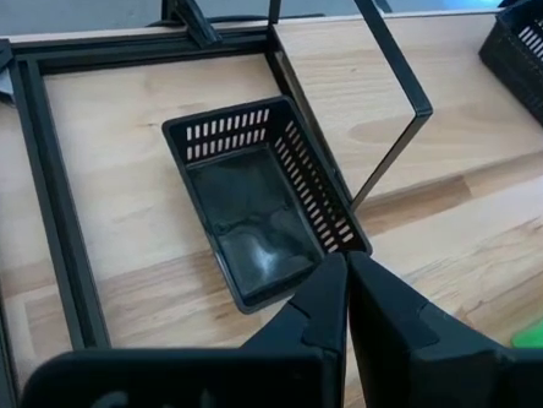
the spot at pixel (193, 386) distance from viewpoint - 3.7 cm.
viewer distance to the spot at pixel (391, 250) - 37.0 cm.
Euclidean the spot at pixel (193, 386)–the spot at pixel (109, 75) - 39.2 cm.
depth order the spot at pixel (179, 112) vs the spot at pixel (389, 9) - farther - The spot at pixel (389, 9).
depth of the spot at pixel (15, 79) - 33.2 cm.
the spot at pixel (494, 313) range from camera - 36.9 cm.
